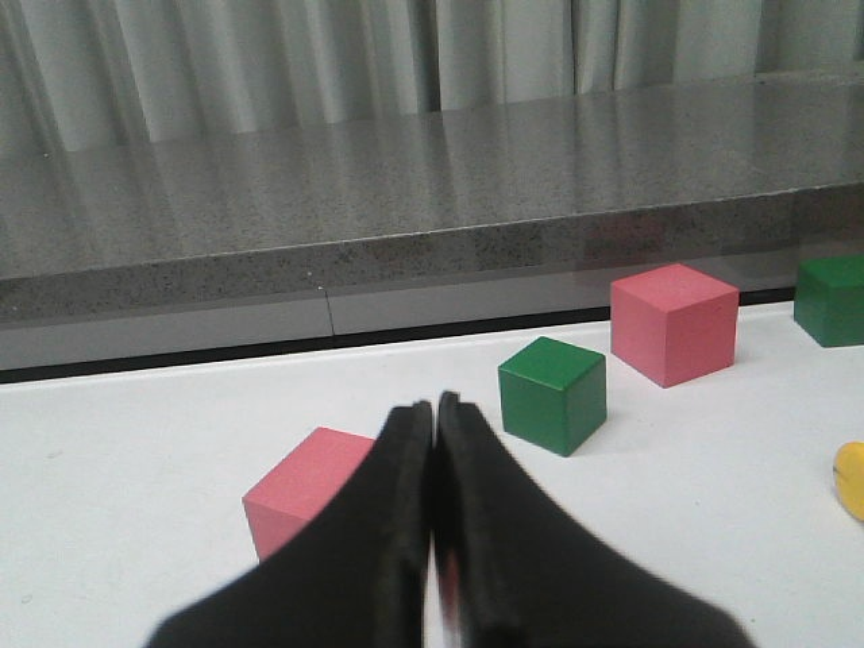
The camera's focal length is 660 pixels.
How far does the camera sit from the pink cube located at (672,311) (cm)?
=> 43.6 centimetres
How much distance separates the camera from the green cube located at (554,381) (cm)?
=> 39.2 centimetres
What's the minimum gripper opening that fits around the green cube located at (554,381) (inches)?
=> 2.6 inches
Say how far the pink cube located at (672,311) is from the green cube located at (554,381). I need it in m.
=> 0.104 metres
